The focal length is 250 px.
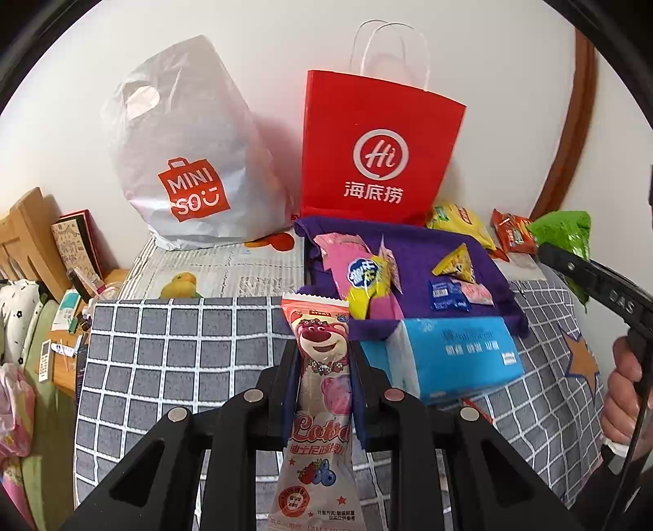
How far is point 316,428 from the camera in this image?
0.08m

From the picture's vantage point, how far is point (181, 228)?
336 mm

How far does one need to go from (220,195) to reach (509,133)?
631 millimetres

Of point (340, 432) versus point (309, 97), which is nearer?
point (340, 432)

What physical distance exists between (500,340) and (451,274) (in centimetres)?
15.6

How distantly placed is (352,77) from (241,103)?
0.15m

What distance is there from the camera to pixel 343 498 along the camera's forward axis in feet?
0.20

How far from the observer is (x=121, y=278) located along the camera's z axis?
0.54 meters

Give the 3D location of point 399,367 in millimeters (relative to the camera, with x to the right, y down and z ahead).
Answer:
(82, 88, 246)

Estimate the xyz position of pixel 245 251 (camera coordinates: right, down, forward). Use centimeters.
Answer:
(-11.9, -5.0, 37.9)

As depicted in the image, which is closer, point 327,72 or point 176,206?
point 327,72

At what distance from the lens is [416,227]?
0.42m

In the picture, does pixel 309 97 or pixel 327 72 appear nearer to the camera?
pixel 327 72

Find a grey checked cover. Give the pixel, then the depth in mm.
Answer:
(172, 368), 234 mm

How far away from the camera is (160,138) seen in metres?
0.22

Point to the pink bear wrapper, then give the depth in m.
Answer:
[323,368], 0.100 m

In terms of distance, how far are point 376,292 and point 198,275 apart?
24.9 cm

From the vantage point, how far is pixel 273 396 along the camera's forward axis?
0.247 feet

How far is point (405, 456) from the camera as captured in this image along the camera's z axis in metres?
0.05
